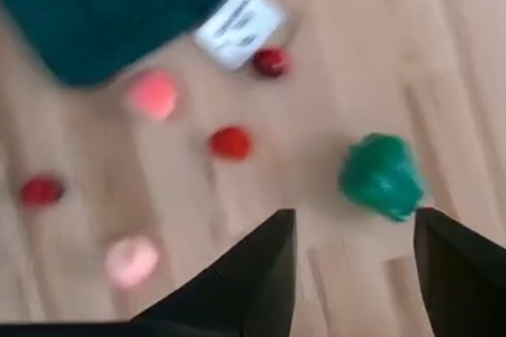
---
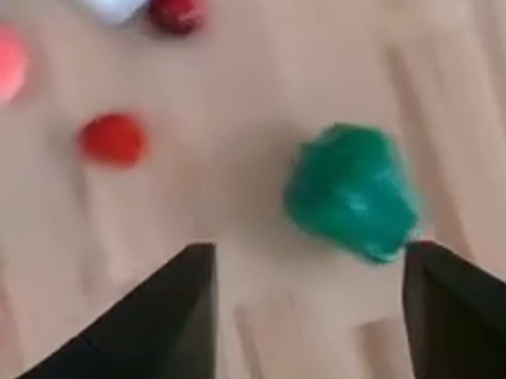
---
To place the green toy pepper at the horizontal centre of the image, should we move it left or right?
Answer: Left.
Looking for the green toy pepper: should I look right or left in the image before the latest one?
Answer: Right.
